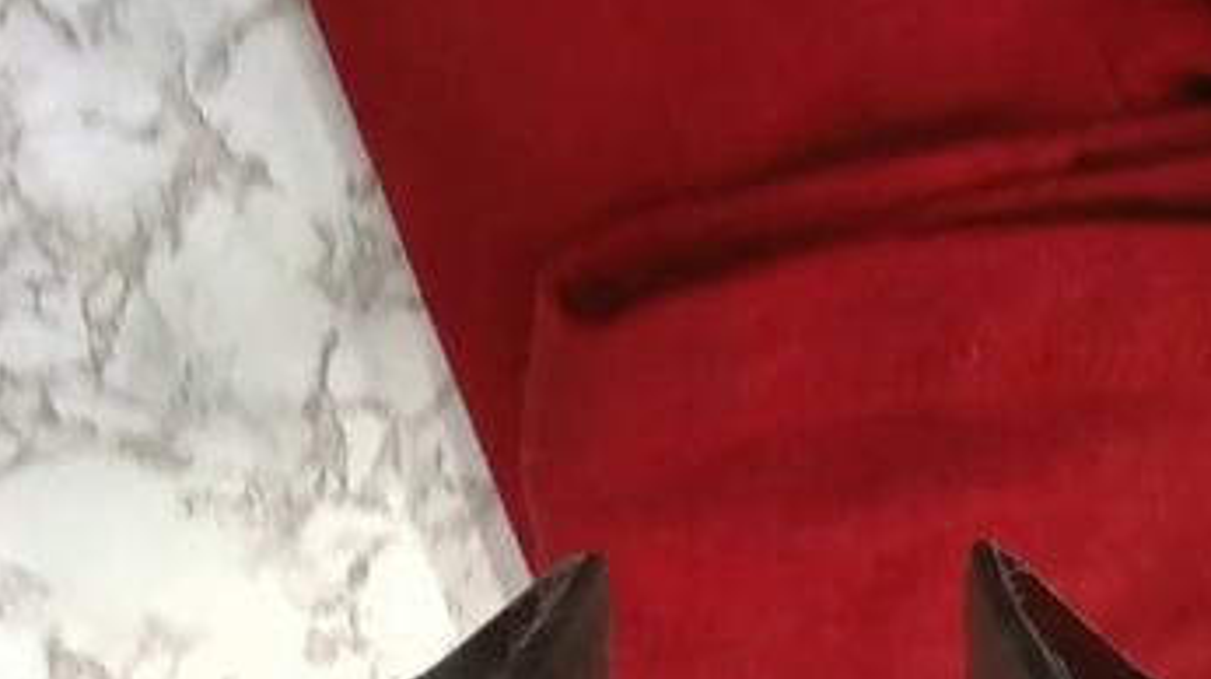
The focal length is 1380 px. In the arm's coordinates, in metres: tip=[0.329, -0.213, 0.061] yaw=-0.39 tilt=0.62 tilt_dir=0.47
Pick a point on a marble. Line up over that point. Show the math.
Marble: at (8, 271)
Spot straight below the gripper: (644, 430)
Offset right in the picture ≈ -0.070 m
Offset up in the picture ≈ 0.032 m
Picture right, in the arm's axes = (cos(yaw), sin(yaw)) = (cos(-0.39), sin(-0.39)) = (0.925, -0.380)
Picture up, in the arm's axes = (-sin(yaw), cos(yaw)) = (0.380, 0.925)
Move = offset right × picture right + offset up × picture up = -0.070 × (0.925, -0.380) + 0.032 × (0.380, 0.925) = (-0.053, 0.056) m
New position = tip + move = (0.329, -0.213) + (-0.053, 0.056) = (0.276, -0.157) m
Distance to move = √((-0.053)² + 0.056²) = 0.077 m
Already lined up (within 0.02 m)? 0.077 ≥ 0.02, so no
